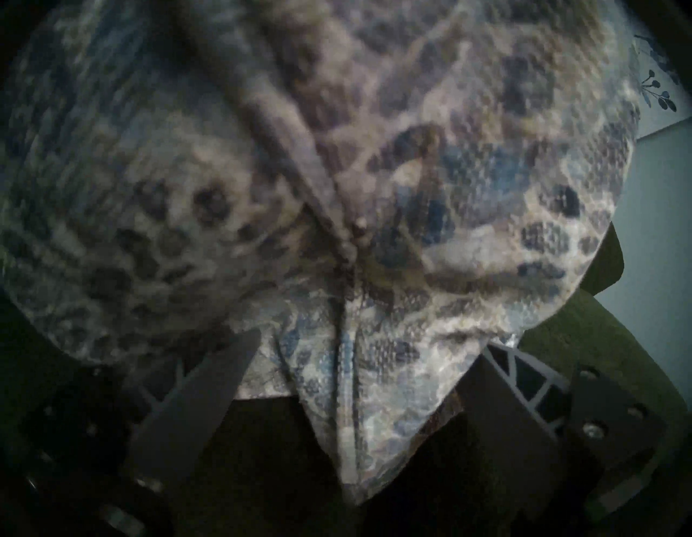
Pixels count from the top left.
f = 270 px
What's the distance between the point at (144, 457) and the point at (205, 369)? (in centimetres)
I'd say 3.1 centimetres.
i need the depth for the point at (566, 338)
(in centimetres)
Looks like 16.2 centimetres.
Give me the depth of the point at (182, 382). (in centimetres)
The depth is 7.0 centimetres.
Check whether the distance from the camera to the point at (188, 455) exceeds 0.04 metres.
yes
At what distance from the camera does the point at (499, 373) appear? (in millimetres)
70 millimetres.
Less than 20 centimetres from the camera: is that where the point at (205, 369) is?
yes
